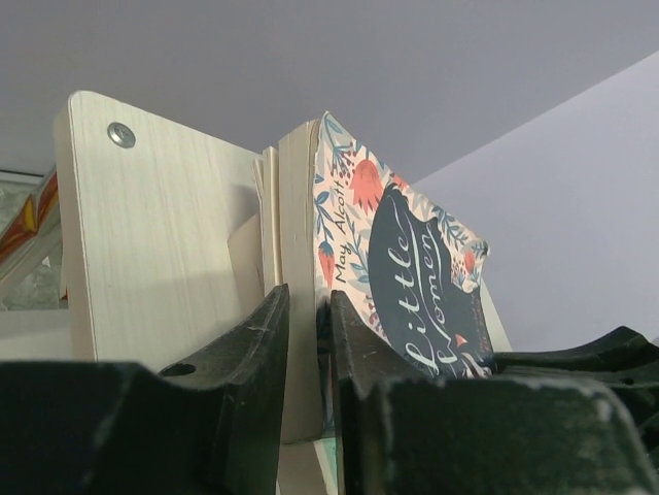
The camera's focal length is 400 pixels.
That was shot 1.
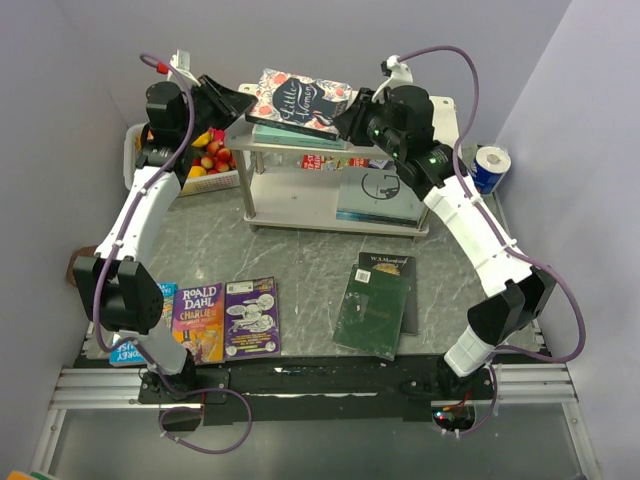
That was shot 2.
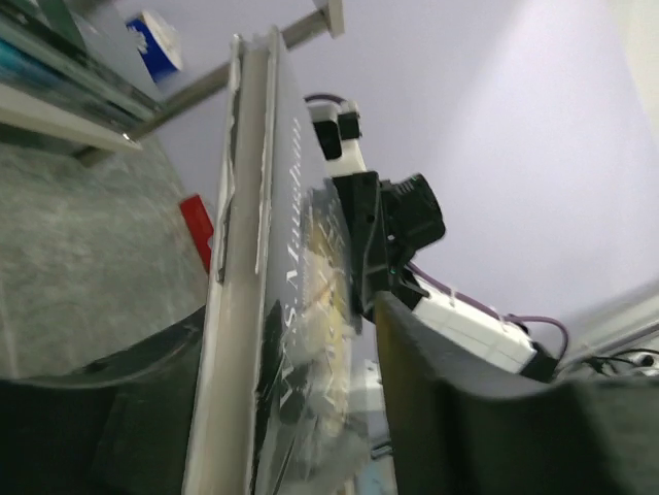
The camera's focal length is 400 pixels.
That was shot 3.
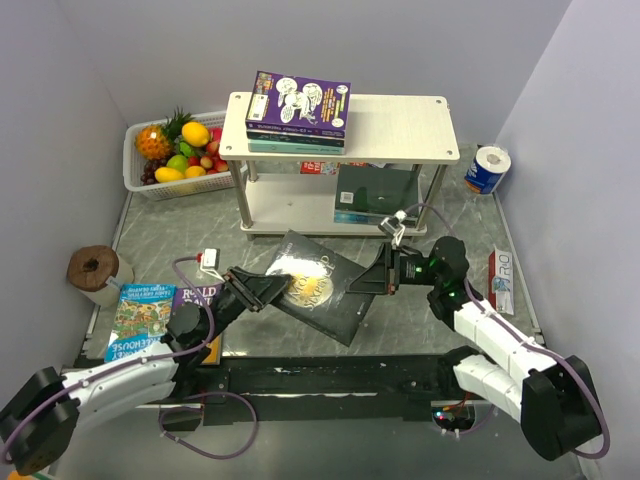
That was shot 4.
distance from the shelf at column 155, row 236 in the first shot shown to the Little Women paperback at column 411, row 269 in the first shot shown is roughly 5.1 inches
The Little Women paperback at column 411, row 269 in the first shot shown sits 8.7 inches from the camera.
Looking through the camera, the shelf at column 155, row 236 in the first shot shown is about 6.4 inches away.
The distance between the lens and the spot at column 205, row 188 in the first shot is 7.7 inches.
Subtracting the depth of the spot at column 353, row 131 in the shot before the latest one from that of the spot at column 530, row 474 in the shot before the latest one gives -11.4 inches.
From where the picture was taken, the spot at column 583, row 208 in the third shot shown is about 31.6 inches away.
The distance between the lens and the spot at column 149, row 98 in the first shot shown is 17.1 inches.
